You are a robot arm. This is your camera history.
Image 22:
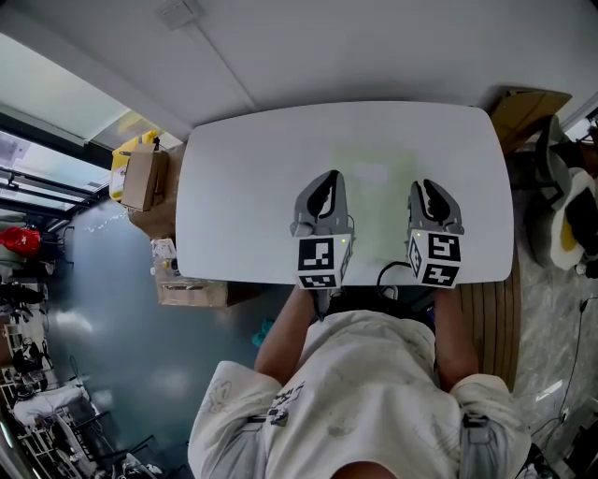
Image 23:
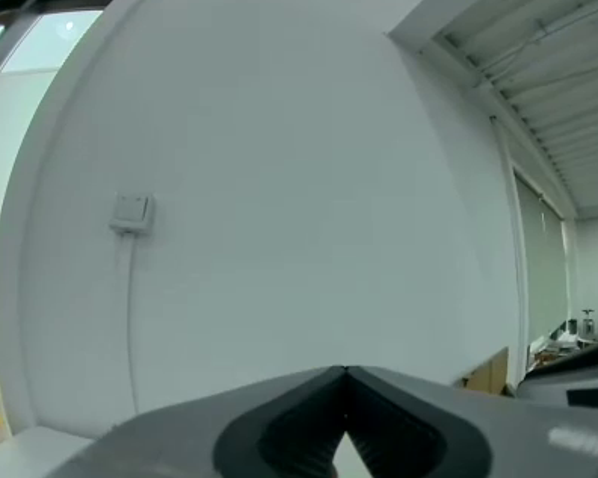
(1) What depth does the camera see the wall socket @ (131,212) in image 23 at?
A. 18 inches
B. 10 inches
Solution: A
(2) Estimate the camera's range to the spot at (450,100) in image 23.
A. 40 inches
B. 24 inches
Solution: A
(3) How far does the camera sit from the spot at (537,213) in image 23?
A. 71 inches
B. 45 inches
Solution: A
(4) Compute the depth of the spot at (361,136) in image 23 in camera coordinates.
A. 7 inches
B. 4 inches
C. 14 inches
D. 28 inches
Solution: D
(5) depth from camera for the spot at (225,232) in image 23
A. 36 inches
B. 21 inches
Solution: B
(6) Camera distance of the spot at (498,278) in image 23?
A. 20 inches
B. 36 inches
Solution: B
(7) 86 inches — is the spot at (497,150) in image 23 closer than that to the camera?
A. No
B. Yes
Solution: B
